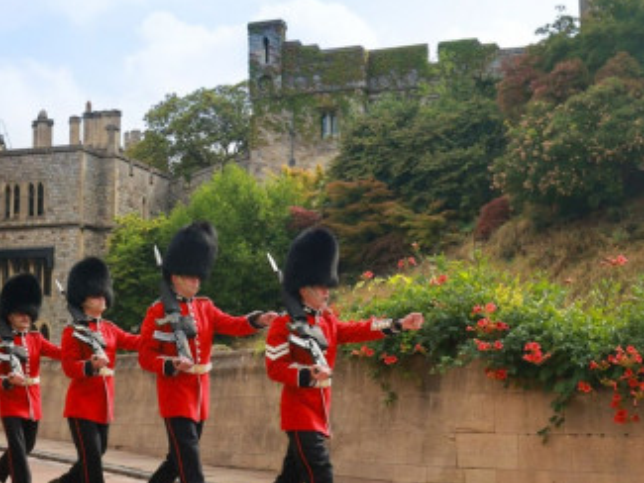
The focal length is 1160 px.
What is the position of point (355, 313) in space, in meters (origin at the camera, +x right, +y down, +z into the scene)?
(0.37, 0.80, 12.94)

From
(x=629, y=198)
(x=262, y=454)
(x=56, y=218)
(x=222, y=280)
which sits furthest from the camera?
(x=56, y=218)

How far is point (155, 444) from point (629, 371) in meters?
8.93

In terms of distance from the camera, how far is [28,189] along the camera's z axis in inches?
2237

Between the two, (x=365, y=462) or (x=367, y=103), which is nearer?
(x=365, y=462)

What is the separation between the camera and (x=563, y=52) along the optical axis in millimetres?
34810

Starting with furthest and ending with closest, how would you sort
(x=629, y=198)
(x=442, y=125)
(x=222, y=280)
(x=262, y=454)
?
(x=222, y=280), (x=442, y=125), (x=629, y=198), (x=262, y=454)

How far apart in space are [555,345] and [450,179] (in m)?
27.1

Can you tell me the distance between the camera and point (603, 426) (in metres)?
10.6

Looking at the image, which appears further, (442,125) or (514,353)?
(442,125)

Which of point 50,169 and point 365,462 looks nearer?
point 365,462

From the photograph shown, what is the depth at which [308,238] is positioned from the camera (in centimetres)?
796

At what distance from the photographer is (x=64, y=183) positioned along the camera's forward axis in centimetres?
5637

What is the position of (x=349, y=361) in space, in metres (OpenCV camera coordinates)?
(0.30, 1.32, 12.86)

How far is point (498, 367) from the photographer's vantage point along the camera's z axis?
36.2 feet

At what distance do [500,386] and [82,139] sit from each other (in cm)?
5287

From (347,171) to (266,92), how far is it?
22905 mm

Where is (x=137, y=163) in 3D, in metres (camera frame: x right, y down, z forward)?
(-9.59, -4.07, 60.17)

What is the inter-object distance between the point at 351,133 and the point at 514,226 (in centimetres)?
1042

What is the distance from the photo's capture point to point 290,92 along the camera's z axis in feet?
205

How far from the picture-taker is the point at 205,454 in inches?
600

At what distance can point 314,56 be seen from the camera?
62.9 metres

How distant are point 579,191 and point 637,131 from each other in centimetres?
218
